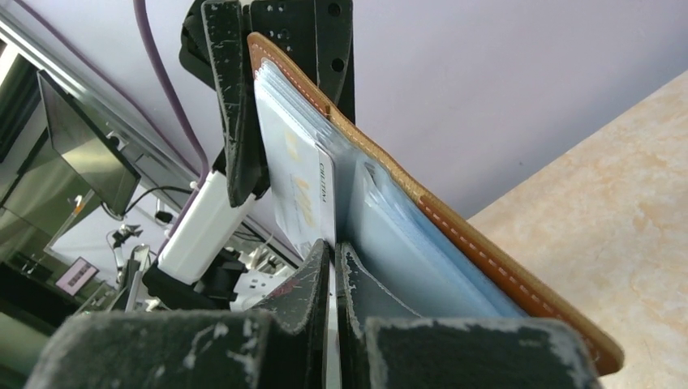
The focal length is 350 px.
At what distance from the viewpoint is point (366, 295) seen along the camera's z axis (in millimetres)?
86

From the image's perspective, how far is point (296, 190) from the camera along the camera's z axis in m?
0.153

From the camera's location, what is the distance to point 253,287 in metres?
0.478

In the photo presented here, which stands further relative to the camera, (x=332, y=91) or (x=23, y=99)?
(x=23, y=99)

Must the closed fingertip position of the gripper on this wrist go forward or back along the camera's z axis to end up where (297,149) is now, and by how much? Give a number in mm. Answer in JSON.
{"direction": "back", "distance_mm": 19}

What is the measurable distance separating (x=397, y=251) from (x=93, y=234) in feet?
12.816

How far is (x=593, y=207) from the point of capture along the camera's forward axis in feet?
1.632

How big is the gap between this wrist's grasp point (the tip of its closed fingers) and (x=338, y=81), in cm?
10.0

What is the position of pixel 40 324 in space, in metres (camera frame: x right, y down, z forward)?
(-3.309, 1.390, 3.775)

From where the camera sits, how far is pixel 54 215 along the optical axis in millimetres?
3707

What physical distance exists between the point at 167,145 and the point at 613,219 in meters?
0.759

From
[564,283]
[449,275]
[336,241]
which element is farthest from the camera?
[564,283]

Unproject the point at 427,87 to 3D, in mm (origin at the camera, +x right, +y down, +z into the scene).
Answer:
(151, -198, 630)

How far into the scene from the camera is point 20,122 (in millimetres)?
3468

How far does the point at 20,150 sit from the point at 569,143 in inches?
190.08

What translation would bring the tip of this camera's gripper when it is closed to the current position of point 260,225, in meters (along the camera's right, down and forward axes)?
(-0.181, 0.043, 0.629)

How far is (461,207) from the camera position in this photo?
2.434ft

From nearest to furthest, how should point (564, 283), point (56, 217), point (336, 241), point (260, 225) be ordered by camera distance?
1. point (336, 241)
2. point (564, 283)
3. point (260, 225)
4. point (56, 217)

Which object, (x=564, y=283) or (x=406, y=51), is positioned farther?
(x=406, y=51)

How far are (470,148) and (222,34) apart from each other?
1.894ft

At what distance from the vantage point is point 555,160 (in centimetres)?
61.7

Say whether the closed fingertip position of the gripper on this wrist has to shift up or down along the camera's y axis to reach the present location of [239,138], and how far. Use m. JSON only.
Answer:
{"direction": "up", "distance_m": 0.050}

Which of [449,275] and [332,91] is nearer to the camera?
[449,275]

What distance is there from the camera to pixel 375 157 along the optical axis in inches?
4.12

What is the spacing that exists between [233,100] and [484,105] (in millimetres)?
565

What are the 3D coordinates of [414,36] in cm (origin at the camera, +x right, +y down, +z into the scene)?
(12.0, -27.2, 59.1)

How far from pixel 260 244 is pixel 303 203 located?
26.04 inches
